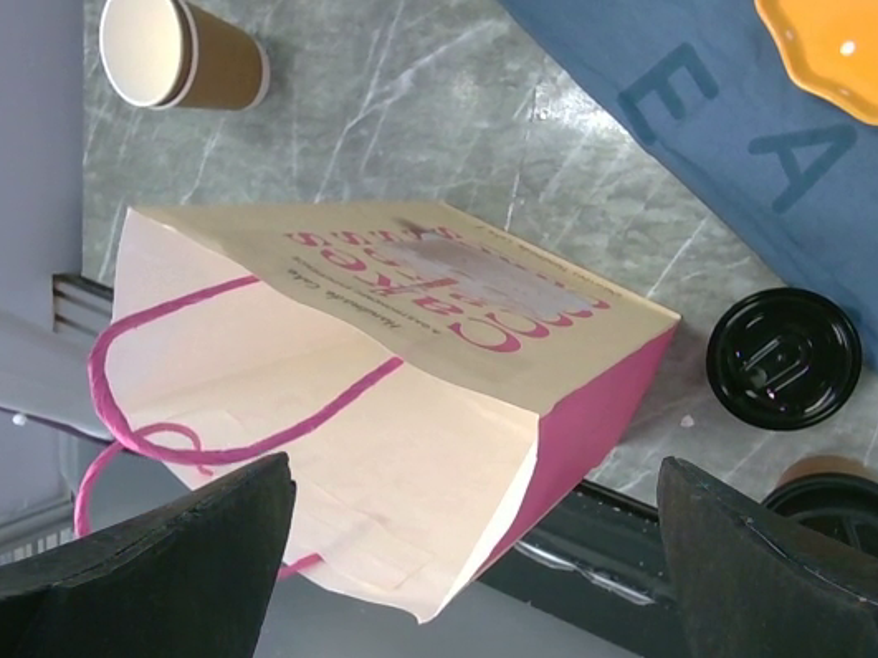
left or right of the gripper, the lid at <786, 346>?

Looks like right.

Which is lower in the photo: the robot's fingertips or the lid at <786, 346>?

The robot's fingertips are lower in the photo.

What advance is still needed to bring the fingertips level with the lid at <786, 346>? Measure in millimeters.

Around 206 millimeters to go.

